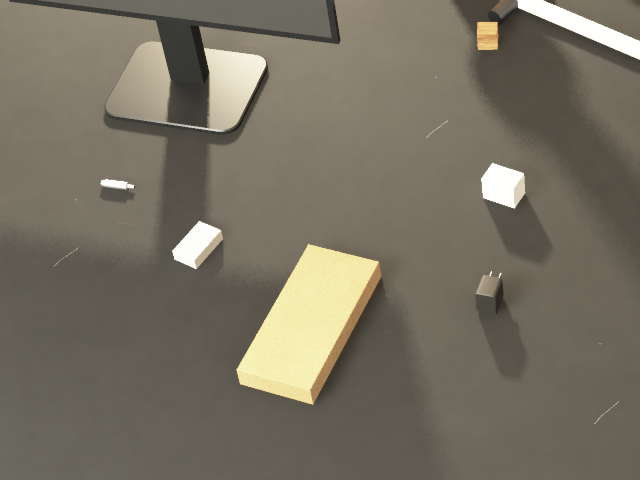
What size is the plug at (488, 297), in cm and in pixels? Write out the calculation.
True size ≈ 4.8 cm
Edges: (485, 312), (493, 277)
Apparent size = √((493 − 485)² + (312 − 277)²) = 36 px
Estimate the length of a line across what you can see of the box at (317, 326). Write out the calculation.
True size ≈ 11.0 cm
Edges: (275, 304), (345, 342)
Apparent size = √((345 − 275)² + (342 − 304)²) = 80 px
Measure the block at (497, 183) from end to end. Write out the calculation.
True size ≈ 6.4 cm
Edges: (482, 178), (524, 192)
Apparent size = √((524 − 482)² + (192 − 178)²) = 44 px
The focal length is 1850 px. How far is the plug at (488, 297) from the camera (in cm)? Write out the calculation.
Depth = focal length × true size / apparent size = 1850 × 4.8 / 36 = 246.7 cm
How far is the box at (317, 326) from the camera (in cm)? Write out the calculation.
Depth = focal length × true size / apparent size = 1850 × 11.0 / 80 = 254.4 cm
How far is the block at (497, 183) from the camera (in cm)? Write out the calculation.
Depth = focal length × true size / apparent size = 1850 × 6.4 / 44 = 269.1 cm
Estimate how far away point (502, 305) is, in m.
2.456
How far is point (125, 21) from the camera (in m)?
2.946
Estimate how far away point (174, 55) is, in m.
2.781
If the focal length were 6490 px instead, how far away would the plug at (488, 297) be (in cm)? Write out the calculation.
Depth = focal length × true size / apparent size = 6490 × 4.8 / 36 = 865.3 cm
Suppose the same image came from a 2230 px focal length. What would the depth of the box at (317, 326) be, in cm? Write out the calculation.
Depth = focal length × true size / apparent size = 2230 × 11.0 / 80 = 306.6 cm
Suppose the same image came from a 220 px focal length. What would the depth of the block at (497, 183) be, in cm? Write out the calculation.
Depth = focal length × true size / apparent size = 220 × 6.4 / 44 = 32.0 cm
